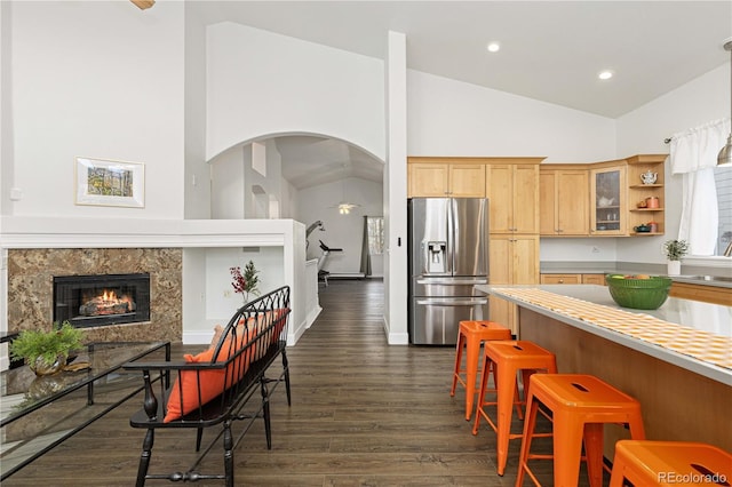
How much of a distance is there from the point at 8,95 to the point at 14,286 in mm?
2000

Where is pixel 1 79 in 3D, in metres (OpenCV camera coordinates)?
(-3.76, -1.70, 3.53)

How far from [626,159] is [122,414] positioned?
19.5ft

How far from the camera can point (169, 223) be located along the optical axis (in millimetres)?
4129

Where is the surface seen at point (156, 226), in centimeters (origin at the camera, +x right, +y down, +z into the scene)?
(-251, -20, 408)

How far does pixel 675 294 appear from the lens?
3494 mm

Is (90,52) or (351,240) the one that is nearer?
(90,52)

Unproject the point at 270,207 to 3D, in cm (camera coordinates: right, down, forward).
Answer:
(-217, -82, 775)

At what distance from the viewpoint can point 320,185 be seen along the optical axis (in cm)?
1278

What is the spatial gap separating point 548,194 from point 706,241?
1698 millimetres

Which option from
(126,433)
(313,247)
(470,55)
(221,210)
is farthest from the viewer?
(313,247)

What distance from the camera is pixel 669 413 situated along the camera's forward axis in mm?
1399

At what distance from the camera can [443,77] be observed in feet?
16.2

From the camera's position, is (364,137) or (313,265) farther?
(313,265)

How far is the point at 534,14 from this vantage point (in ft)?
11.4

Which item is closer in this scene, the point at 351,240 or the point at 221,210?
the point at 221,210

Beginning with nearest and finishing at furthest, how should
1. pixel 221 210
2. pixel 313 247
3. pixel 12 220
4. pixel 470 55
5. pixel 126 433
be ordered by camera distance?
pixel 126 433 < pixel 12 220 < pixel 470 55 < pixel 221 210 < pixel 313 247

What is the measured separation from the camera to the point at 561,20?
3.48m

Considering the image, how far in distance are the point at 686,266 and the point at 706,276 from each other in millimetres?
302

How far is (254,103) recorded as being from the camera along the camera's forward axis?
15.8 ft

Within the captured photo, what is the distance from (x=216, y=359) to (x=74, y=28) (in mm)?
4566

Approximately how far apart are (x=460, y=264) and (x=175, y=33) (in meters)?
4.52

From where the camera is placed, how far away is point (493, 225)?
445 cm
